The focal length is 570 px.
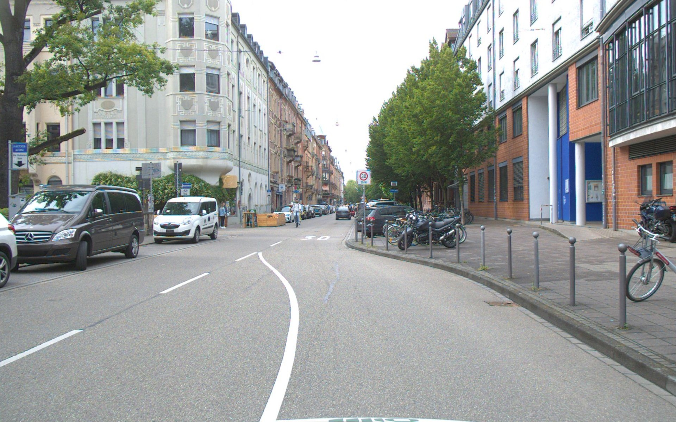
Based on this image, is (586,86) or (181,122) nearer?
(586,86)

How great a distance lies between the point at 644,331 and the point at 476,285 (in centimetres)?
505

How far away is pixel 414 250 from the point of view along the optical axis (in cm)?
1808

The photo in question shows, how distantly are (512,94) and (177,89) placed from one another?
22.6 m

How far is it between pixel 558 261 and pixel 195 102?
31606mm

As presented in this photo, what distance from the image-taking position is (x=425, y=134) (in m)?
34.4

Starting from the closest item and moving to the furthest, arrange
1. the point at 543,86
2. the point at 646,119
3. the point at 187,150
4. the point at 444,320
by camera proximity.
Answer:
the point at 444,320 < the point at 646,119 < the point at 543,86 < the point at 187,150

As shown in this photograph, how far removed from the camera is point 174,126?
130ft

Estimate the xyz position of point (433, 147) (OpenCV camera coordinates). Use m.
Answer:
(5.32, -3.39, 33.62)

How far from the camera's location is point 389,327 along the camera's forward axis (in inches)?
288

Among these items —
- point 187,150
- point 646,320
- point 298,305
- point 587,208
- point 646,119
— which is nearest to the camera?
point 646,320

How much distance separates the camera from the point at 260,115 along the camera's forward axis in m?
59.7

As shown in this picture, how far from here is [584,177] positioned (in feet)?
83.7

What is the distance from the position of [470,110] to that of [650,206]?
16821 millimetres

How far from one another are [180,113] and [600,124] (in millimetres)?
27806

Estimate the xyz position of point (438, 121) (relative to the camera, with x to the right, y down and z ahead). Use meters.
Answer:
(5.81, -5.05, 34.85)

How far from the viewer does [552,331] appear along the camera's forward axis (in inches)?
281

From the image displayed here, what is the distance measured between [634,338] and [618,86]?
1595 centimetres

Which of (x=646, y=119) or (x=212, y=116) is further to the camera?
(x=212, y=116)

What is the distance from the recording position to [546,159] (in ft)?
107

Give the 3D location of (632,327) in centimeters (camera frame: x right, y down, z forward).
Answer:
(333, 131, 654)

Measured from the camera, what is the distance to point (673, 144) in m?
17.4
